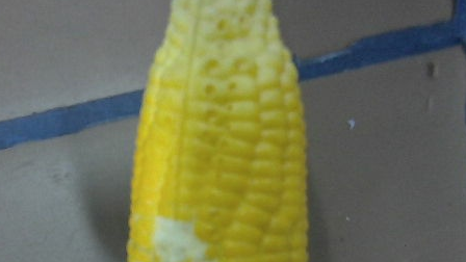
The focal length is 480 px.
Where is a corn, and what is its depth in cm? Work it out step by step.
Location: (218, 256)
Endpoints: (132, 188), (305, 188)
Apparent size = 305 - 132 = 173 px
True size ~ 4.2 cm
Depth = focal length * true size / apparent size = 480 * 4.2 / 173 = 11.7 cm
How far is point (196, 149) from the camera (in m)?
0.11
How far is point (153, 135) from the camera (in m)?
0.12
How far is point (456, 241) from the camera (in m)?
0.19
